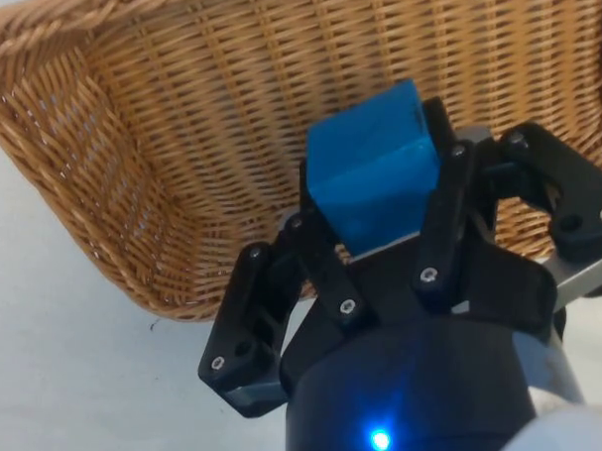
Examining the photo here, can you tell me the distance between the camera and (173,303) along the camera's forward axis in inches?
13.60

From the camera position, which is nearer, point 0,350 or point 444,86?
point 444,86

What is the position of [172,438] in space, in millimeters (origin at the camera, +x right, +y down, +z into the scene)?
(-117, 194, 548)

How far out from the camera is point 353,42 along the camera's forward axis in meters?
0.289

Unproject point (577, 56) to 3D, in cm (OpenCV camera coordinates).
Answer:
(13.5, -8.3, 29.8)

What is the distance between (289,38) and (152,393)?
33.3cm

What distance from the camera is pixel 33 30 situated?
22.7 centimetres

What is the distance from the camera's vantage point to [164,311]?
13.41 inches

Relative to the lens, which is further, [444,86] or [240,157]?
[240,157]

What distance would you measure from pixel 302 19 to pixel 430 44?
62mm

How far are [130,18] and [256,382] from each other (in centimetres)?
18.9

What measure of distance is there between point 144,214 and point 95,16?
12.8 centimetres

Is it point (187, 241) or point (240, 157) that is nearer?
point (240, 157)

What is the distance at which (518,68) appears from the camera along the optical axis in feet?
0.987

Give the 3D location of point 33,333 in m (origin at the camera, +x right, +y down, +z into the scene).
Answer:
(-0.196, 0.079, 0.445)

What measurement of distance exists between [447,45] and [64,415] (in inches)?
17.06

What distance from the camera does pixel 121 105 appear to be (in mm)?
305

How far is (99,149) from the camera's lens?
0.300m

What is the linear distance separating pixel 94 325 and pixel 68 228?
167mm

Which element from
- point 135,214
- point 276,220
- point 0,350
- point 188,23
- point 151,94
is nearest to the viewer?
point 188,23

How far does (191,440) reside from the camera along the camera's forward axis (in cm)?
55.2

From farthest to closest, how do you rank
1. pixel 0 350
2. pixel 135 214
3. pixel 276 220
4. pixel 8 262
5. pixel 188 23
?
1. pixel 0 350
2. pixel 8 262
3. pixel 276 220
4. pixel 135 214
5. pixel 188 23

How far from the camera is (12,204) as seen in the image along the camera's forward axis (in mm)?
365
